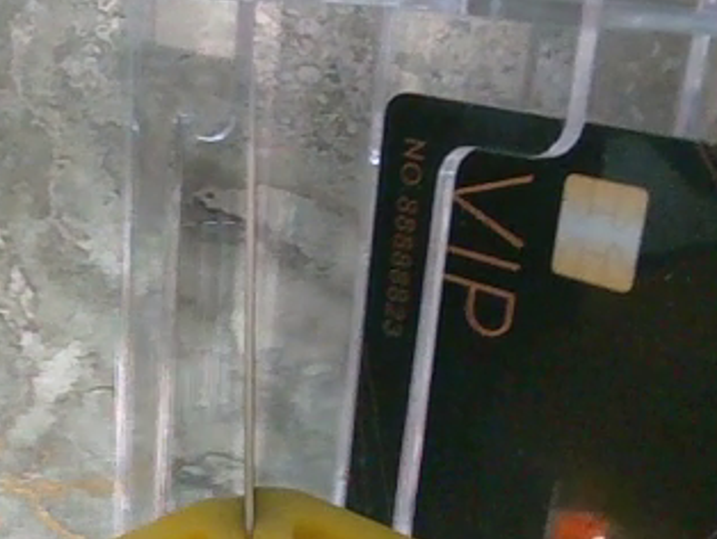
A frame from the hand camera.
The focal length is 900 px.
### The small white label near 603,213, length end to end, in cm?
1 cm

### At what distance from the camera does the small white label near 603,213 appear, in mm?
89 mm

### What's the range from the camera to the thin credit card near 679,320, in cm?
9 cm

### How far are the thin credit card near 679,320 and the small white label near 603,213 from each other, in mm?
12 mm

